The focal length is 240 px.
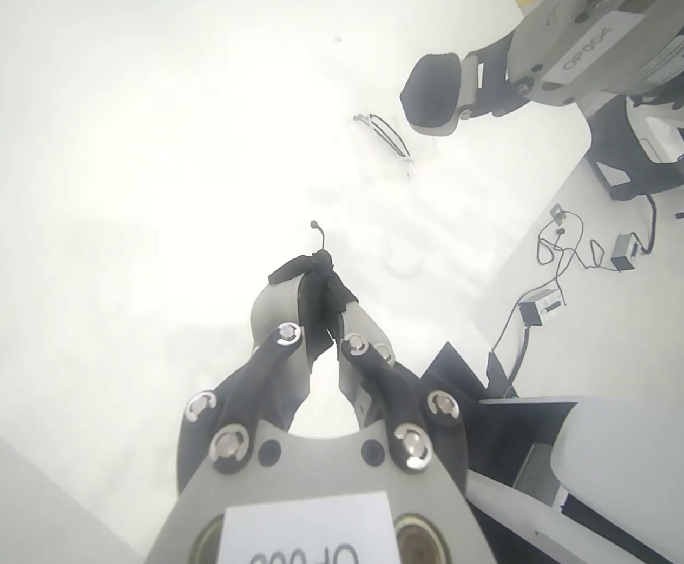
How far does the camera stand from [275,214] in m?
0.271

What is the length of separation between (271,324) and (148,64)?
32.7 cm

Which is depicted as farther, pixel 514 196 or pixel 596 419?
pixel 514 196

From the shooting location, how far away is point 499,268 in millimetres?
408

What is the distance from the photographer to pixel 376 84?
35.5 cm

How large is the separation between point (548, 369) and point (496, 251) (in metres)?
1.450

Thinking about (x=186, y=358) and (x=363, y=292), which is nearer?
(x=186, y=358)

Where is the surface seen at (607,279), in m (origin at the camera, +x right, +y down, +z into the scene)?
(1.788, -0.018, 1.757)

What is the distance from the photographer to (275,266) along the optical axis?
0.264m

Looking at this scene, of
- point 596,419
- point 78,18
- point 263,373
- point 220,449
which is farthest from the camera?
point 596,419

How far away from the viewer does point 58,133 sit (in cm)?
20.1

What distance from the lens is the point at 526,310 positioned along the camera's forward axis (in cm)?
136.2

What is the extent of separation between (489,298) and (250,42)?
139.3 cm

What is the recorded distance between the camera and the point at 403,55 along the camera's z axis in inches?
15.14

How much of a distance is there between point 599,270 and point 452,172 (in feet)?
6.698

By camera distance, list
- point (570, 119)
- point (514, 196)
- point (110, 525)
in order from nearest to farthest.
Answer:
point (110, 525), point (514, 196), point (570, 119)

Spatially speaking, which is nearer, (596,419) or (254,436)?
(254,436)

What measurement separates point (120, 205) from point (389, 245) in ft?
0.969

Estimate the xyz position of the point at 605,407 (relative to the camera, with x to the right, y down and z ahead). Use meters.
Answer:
(0.387, 0.186, 0.384)

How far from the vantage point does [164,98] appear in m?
0.239

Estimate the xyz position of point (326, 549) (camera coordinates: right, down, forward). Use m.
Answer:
(-0.003, 0.050, 0.045)

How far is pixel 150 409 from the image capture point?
204mm

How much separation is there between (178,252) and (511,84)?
0.292m
